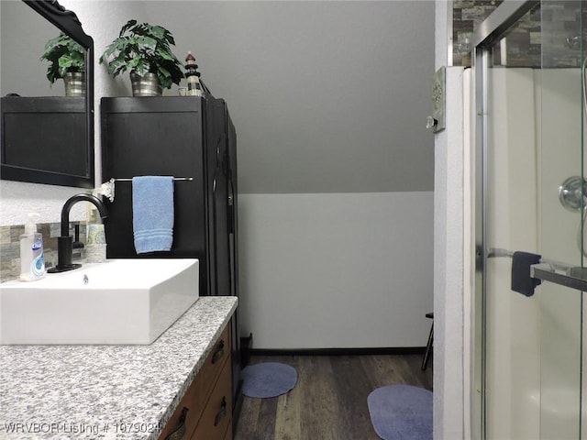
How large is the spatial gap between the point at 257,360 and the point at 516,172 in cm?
229

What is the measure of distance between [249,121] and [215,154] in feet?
2.86

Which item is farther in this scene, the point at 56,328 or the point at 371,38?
the point at 371,38

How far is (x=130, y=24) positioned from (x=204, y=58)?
60 cm

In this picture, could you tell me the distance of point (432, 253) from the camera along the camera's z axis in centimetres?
284

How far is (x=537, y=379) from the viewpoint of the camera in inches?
47.4

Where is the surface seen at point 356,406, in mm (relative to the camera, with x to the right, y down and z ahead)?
(387, 1151, 2059)

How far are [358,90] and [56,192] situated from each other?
175 cm

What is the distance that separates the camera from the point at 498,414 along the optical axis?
1.31 m

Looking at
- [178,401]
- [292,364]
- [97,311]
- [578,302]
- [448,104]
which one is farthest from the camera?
[292,364]

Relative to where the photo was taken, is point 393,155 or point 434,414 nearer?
point 434,414

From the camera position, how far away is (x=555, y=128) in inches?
41.8

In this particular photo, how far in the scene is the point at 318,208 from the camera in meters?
2.86

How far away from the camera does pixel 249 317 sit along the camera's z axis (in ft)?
9.45

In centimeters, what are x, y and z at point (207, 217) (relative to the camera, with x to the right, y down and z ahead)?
(-36, -1, 141)

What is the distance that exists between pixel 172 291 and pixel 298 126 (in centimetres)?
169

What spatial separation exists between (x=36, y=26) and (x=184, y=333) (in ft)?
3.46

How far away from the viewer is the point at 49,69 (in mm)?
1118

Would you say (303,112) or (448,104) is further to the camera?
(303,112)

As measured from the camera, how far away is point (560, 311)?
1.04 meters

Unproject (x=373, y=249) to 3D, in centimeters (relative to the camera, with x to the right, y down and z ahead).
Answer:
(69, 26, 287)

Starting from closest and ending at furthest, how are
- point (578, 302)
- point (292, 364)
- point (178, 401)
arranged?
point (178, 401), point (578, 302), point (292, 364)

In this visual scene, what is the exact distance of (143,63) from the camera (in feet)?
4.65
